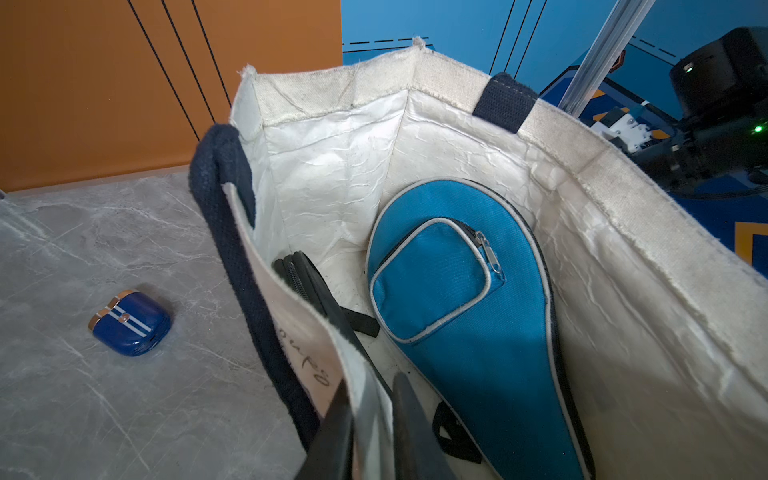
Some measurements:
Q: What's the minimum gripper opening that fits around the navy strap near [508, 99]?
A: I'd put it at 37 mm.
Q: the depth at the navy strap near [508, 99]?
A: The navy strap near [508, 99] sits about 203 mm away.
